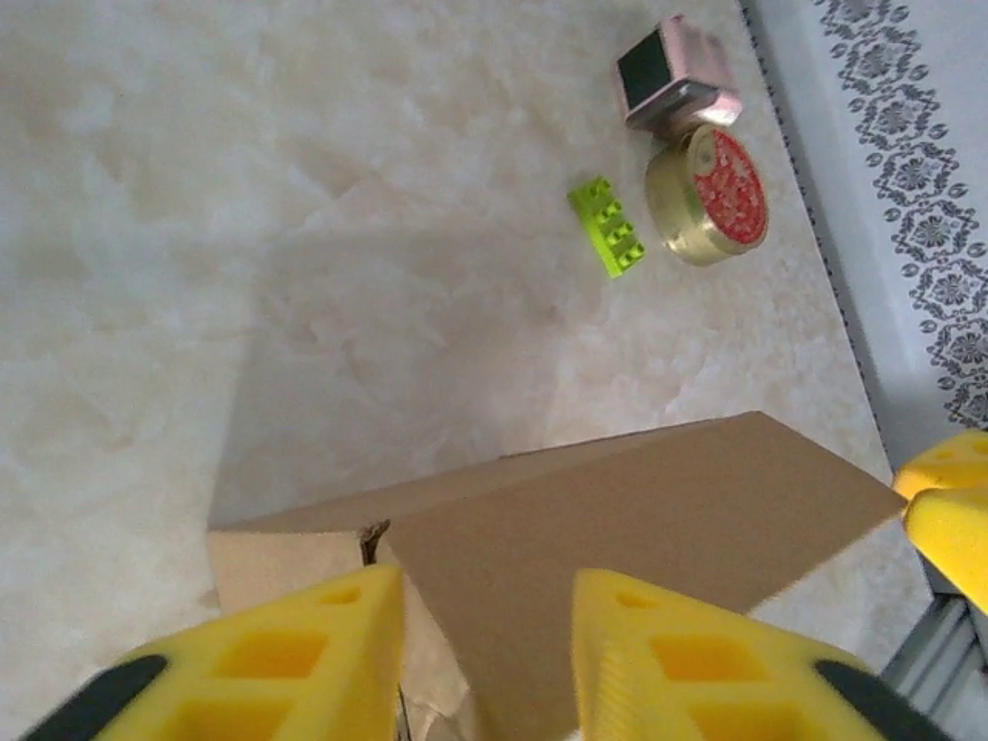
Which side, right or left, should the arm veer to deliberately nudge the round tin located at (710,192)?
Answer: right
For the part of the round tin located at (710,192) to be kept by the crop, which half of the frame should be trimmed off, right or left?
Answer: left
